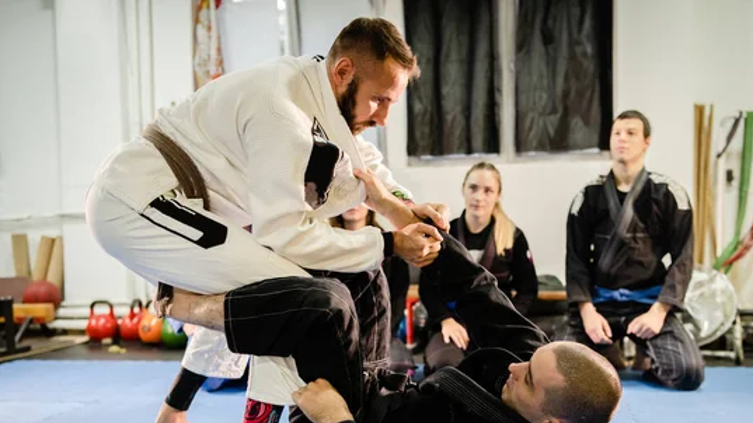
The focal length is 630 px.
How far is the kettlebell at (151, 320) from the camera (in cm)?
539.1
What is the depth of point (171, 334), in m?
5.195
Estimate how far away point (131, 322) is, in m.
5.656
